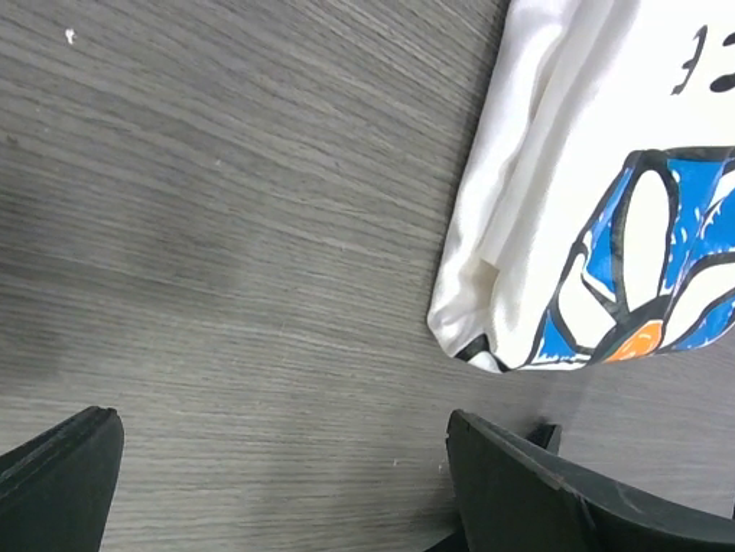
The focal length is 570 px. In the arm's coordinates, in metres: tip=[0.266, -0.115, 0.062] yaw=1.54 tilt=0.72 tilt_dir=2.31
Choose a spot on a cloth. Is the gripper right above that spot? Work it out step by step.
Cloth: pixel (656, 237)
Going straight down, the gripper lands at: (203, 354)
Gap right in the image ≈ 0.201 m
Gap up in the image ≈ 0.025 m
Image right, in the arm's axes = (cos(yaw), sin(yaw)) = (cos(1.54), sin(1.54)) = (0.031, 1.000)
Image up, in the arm's axes = (-sin(yaw), cos(yaw)) = (-1.000, 0.031)
Move = gap right * image right + gap up * image up = 0.201 * (0.031, 1.000) + 0.025 * (-1.000, 0.031) = (-0.019, 0.202) m
New position = tip + move = (0.266, -0.115) + (-0.019, 0.202) = (0.247, 0.087) m
Length of the move = sqrt((-0.019)^2 + 0.202^2) = 0.203 m
Lined up (within 0.02 m)? 0.203 >= 0.02, so no
